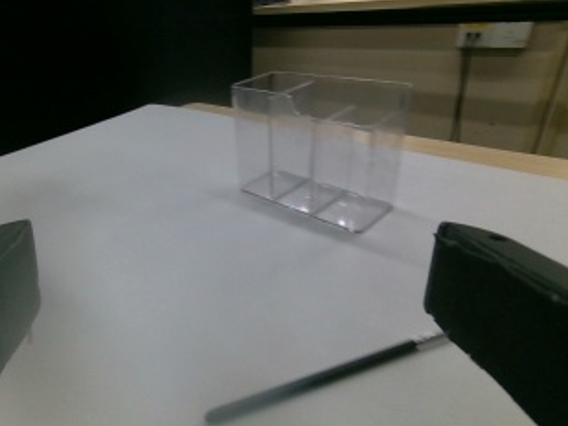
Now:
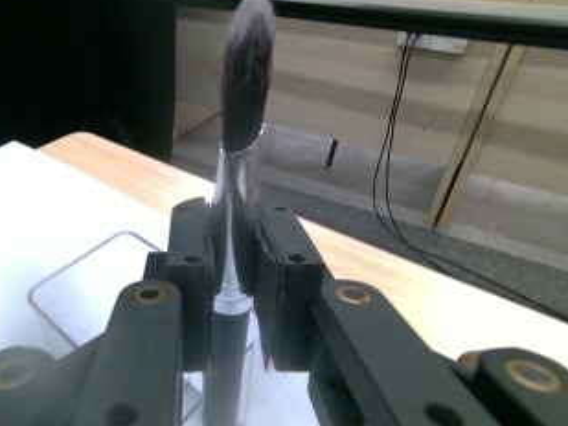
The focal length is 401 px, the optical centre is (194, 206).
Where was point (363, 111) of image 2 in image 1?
[428, 112]
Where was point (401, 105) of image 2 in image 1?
[466, 102]
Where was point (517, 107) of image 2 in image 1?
out of view
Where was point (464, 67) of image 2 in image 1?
[527, 61]
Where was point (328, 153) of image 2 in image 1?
hidden
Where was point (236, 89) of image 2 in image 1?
moved
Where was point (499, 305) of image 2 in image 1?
[537, 159]
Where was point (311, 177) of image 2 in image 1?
hidden
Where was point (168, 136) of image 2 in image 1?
hidden
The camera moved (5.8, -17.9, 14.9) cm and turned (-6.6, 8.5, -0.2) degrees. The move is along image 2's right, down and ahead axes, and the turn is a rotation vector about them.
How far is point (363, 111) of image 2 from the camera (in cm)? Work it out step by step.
Match in image 1: (428, 112)
Lens distortion: small
With the camera's turn undone = (428, 112) rotated by (6.6, -8.5, 0.2) degrees = (361, 71)
Shift in y = 71 − 111 = -40 px
Pixels from centre = 71 − 206 = -135 px
Depth = (focal length × move down − pixels from centre × move ahead) ÷ shift = (401 × (-17.9) − (-135) × 14.9) ÷ (-40) = (-7177.9 − (-2011.5)) ÷ (-40) = -5166.4 ÷ (-40) = 129.2 cm
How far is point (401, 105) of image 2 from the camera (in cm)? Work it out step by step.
Match in image 1: (466, 102)
Lens distortion: small
With the camera's turn undone = (466, 102) rotated by (6.6, -8.5, 0.2) degrees = (395, 63)
Shift in y = 63 − 105 = -42 px
Pixels from centre = 63 − 206 = -143 px
Depth = (focal length × move down − pixels from centre × move ahead) ÷ shift = (401 × (-17.9) − (-143) × 14.9) ÷ (-42) = (-7177.9 − (-2130.7)) ÷ (-42) = -5047.2 ÷ (-42) = 120.2 cm
